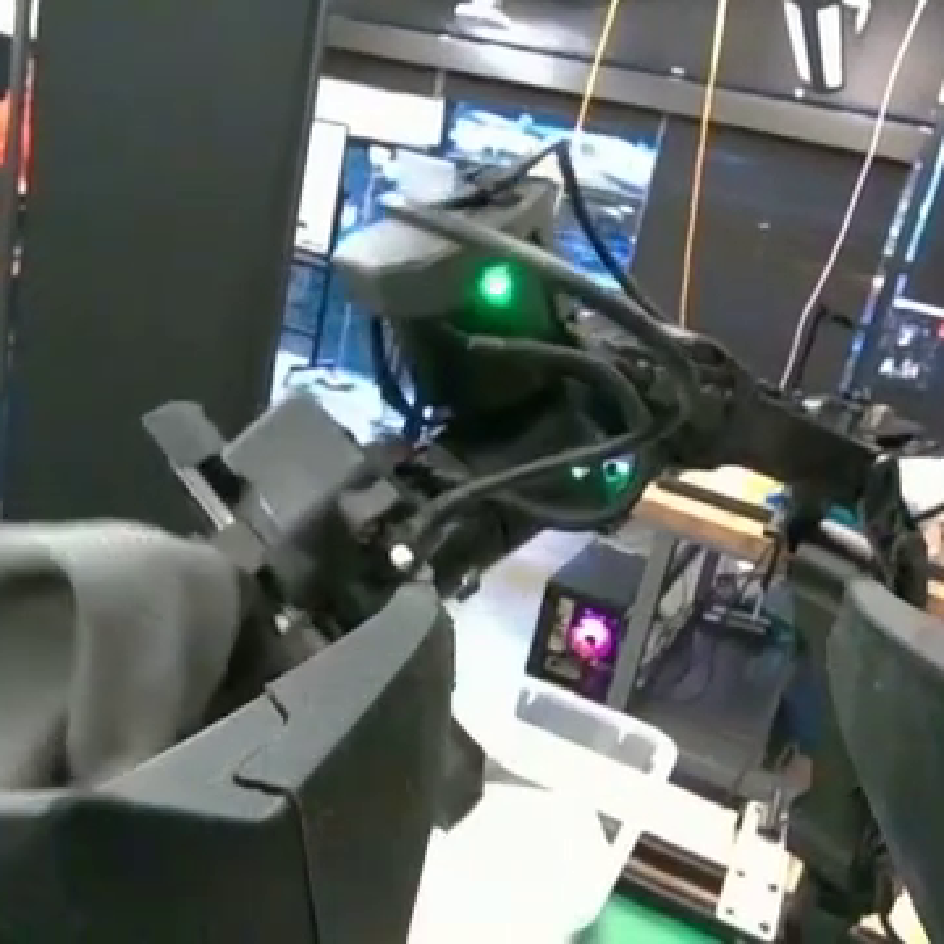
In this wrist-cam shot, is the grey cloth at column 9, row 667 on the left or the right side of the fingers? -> Left.
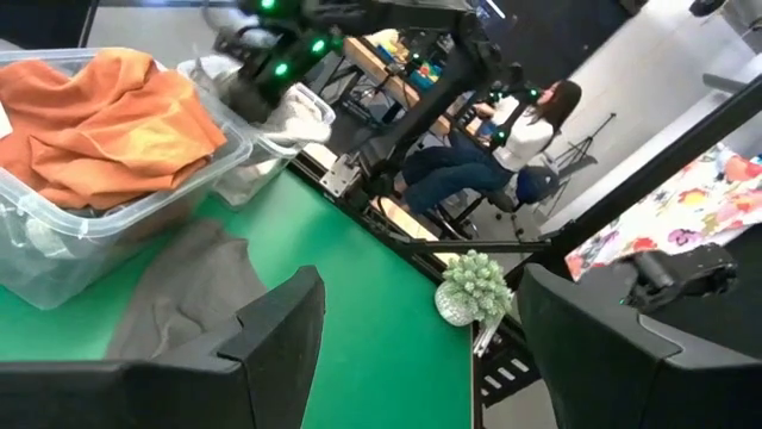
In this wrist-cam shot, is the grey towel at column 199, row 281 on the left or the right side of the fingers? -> Left.
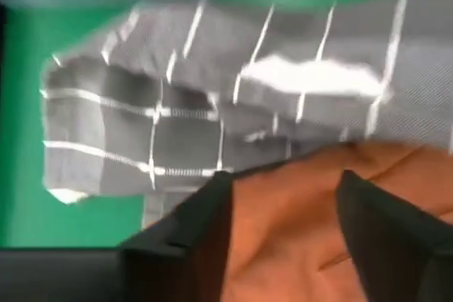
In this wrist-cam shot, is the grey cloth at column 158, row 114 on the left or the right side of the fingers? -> Left.
